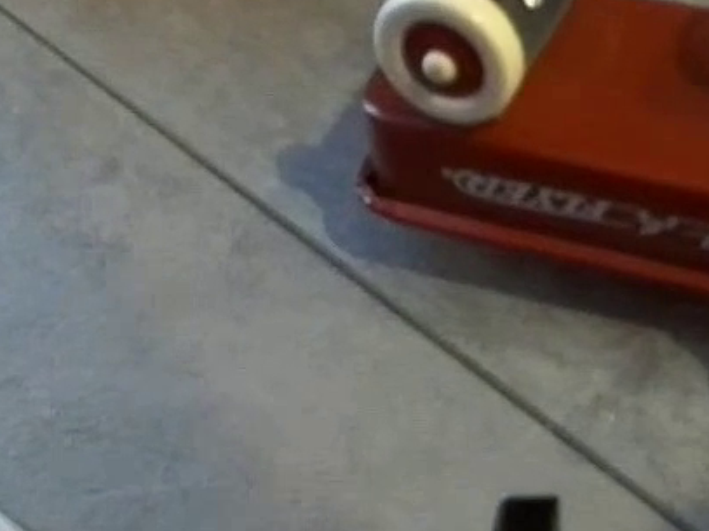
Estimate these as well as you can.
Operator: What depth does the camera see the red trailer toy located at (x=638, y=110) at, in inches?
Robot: 7.5
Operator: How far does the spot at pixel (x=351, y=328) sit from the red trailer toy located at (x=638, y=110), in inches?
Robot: 2.4
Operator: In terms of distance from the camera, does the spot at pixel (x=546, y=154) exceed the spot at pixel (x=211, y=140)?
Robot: No.
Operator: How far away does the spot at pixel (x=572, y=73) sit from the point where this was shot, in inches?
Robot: 7.8
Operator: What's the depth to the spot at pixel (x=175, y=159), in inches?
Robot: 9.5
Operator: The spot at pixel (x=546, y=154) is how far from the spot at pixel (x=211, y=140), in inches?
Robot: 3.0
